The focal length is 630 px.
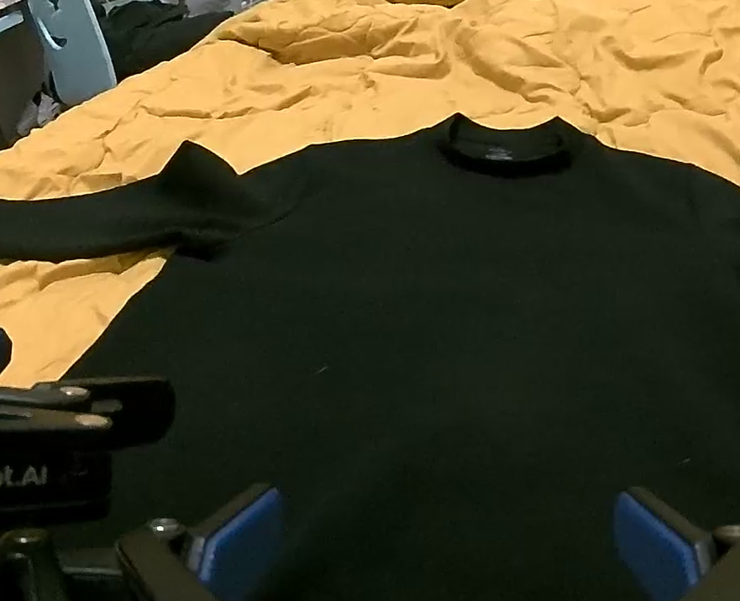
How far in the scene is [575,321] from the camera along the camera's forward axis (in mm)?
401

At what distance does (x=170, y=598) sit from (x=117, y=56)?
5.314ft

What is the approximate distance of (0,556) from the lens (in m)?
0.076

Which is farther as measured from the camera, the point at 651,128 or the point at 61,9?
the point at 61,9

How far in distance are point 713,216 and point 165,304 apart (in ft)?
1.561

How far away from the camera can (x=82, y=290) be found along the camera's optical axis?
0.540m

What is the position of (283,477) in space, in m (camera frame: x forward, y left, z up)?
(0.324, 0.047, -0.093)

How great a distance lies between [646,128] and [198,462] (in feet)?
2.084

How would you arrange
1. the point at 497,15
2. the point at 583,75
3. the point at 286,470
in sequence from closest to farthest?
the point at 286,470, the point at 583,75, the point at 497,15

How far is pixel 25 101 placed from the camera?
9.029ft

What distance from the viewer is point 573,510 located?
27.9 centimetres

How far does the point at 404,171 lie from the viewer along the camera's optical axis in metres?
0.657

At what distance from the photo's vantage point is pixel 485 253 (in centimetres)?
50.4

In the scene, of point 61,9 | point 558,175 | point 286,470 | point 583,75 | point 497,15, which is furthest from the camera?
point 61,9

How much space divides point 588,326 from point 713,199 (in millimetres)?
251

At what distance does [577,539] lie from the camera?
0.265m

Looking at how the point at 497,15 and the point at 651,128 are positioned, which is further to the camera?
the point at 497,15

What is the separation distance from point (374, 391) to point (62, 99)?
1653 mm

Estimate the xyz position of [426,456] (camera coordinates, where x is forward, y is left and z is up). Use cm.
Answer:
(32.1, -2.9, -8.1)

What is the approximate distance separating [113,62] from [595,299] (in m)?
1.420

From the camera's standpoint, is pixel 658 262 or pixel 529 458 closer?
pixel 529 458

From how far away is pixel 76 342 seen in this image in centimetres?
47.4

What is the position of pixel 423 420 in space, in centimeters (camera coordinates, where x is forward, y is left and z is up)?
(34.4, -2.9, -6.6)
